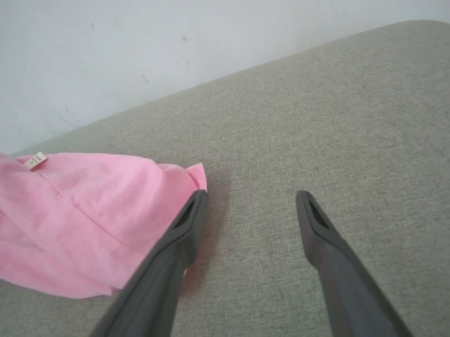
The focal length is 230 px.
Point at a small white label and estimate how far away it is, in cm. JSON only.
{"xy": [38, 162], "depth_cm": 21.6}
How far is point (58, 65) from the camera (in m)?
0.480
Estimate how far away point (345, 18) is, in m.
0.460
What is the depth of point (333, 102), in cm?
26.5
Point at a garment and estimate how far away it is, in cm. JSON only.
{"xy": [60, 223], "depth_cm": 16.6}
